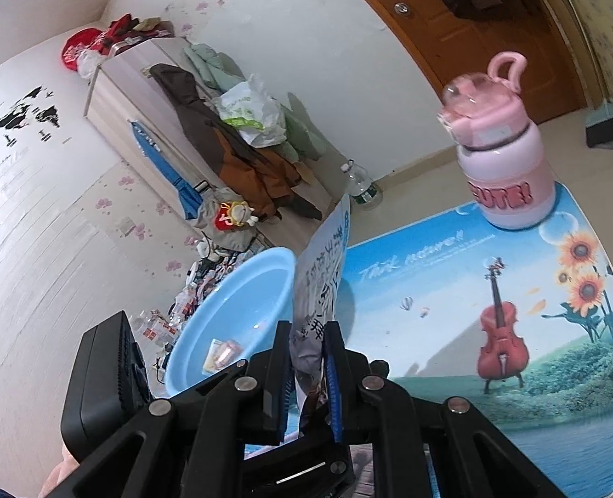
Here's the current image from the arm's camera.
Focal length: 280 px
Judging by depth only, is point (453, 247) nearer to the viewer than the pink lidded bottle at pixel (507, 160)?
Nope
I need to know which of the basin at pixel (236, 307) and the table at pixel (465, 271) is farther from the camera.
The farther one is the basin.
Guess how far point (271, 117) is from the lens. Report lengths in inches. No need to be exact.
It's roughly 50 inches from the lens.
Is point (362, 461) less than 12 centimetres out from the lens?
Nope
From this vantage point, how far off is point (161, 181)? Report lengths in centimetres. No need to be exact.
141 centimetres from the camera.
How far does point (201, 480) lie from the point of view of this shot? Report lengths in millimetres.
Close to 39 millimetres.
